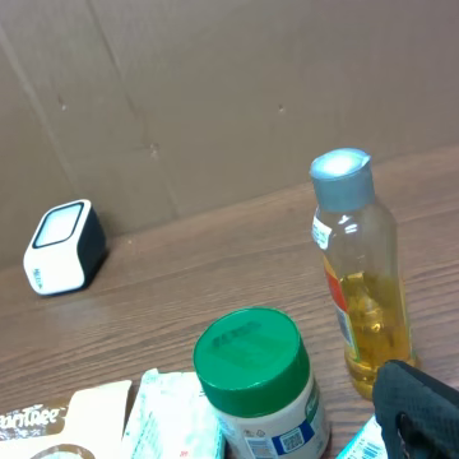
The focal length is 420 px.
Prompt: How far to go forward till I'm level with the barcode at pixel (292, 439) in centimeters?
Response: 8.9 cm.

Prompt: The barcode at pixel (292, 439), left of the hand or right of it?
Response: Right.

